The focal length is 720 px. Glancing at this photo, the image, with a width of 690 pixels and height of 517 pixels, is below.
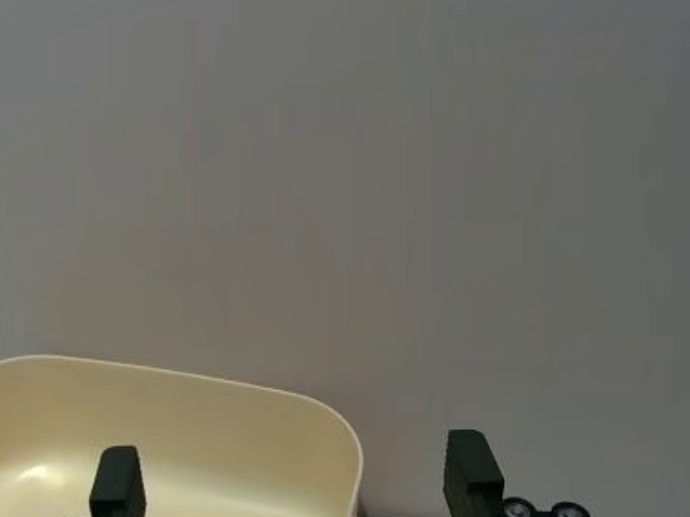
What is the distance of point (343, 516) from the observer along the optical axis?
36.9 cm

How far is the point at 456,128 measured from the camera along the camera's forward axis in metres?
0.279

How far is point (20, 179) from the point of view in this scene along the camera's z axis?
34.4 centimetres

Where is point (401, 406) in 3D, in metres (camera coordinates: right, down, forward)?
(0.028, 0.075, 0.360)

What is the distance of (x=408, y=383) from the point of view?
35.1 centimetres

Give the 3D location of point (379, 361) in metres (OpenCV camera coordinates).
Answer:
(0.016, 0.050, 0.347)

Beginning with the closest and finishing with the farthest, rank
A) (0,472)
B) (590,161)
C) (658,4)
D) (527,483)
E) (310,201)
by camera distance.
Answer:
(658,4), (590,161), (310,201), (527,483), (0,472)

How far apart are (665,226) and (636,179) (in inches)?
0.88

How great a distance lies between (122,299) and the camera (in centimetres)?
37.0

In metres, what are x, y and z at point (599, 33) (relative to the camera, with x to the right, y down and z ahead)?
(0.083, -0.074, 0.250)

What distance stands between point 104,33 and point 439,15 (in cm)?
13.6

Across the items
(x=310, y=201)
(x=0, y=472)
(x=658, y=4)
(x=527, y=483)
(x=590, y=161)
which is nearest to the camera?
(x=658, y=4)

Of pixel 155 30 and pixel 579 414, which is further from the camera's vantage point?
pixel 579 414

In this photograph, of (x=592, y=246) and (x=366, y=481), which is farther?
(x=366, y=481)

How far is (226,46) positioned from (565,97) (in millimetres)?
128

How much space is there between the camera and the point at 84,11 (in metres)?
0.289

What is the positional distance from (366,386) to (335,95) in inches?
5.87

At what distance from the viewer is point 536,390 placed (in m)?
0.333

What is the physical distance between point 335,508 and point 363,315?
115 millimetres

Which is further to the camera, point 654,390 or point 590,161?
point 654,390

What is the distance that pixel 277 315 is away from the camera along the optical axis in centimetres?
34.9

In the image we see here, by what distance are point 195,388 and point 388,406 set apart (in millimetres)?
105

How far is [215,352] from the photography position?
1.225ft
